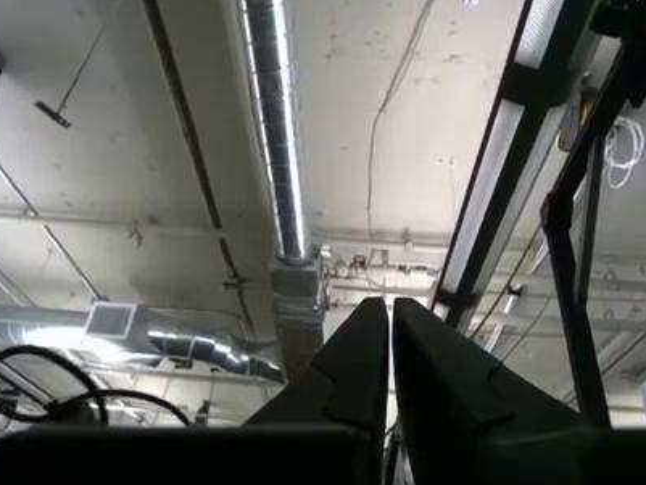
The surface at x=120, y=215 is how far from the camera, in feet? Tell me briefly. Approximately 11.2 ft.
What is the distance between the camera and the surface at x=186, y=255, in feet? Answer in a sentence. It's 12.2 ft away.
I wonder if the surface at x=384, y=190 is further away from the camera than the surface at x=208, y=356. Return a boolean. False
I'd like the distance from the camera to the surface at x=124, y=273. (Unit: feet) Answer in a sentence. The depth is 12.9 ft.
Let me know the depth of the surface at x=419, y=47. (Unit: feet) Tell me briefly. Maybe 7.0 ft.
